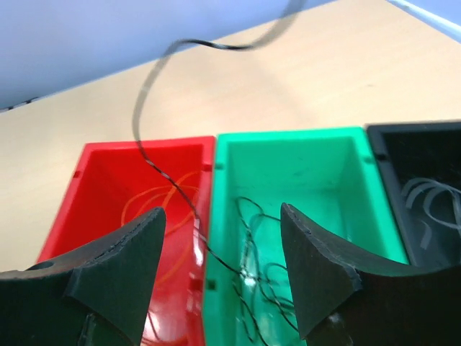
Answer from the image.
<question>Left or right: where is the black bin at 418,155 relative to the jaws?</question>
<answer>right</answer>
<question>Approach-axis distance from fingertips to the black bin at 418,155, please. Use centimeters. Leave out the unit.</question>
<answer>8.3</answer>
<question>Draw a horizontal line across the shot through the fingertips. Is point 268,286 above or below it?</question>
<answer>below</answer>
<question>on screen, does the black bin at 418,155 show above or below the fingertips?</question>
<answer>above</answer>
